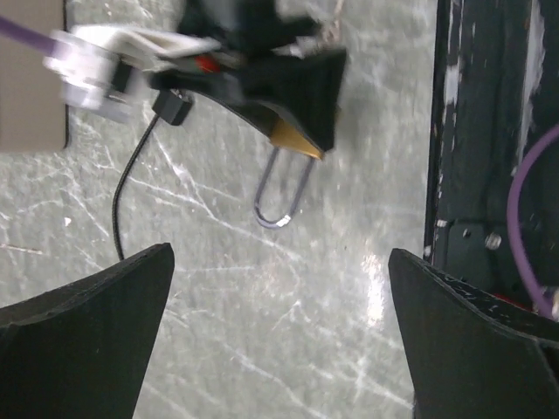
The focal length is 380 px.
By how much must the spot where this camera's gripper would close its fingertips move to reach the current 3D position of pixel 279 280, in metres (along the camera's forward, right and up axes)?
(0.242, -0.001, -0.055)

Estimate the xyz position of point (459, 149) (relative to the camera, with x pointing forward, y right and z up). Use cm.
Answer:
(31.9, 15.6, 5.2)

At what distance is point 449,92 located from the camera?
12.59 inches

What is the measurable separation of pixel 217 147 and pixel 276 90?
189mm

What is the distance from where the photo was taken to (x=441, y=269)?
0.33m

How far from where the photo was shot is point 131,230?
17.98 inches

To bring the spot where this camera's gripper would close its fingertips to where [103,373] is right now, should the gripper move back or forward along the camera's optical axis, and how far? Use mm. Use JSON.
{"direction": "back", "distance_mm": 50}

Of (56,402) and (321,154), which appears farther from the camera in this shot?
(321,154)

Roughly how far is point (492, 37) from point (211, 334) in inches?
15.73

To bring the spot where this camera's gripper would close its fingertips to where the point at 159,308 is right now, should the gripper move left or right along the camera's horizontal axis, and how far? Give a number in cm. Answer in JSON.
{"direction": "left", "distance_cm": 4.4}

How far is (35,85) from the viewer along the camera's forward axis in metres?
0.43

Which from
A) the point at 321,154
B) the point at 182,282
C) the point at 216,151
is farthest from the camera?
the point at 182,282

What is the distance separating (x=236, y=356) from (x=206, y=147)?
23.1cm

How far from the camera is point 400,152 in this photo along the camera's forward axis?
0.34m

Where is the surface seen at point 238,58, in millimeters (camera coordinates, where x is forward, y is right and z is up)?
(213, -23, 85)

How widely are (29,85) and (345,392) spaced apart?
472 mm

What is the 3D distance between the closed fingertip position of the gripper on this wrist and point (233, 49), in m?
0.13

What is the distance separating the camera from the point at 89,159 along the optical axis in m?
0.47

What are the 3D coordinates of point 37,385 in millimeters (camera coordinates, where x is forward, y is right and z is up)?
(75, -47, -34)

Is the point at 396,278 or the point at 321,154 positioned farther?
the point at 321,154

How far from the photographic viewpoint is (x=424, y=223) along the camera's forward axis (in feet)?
1.10

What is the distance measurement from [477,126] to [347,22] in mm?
152

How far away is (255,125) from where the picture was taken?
31.4cm

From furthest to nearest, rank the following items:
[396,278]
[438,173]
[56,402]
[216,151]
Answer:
[216,151]
[438,173]
[396,278]
[56,402]

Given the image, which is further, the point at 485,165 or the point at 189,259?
the point at 189,259

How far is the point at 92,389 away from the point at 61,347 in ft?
0.06

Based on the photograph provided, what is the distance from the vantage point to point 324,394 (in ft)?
1.25
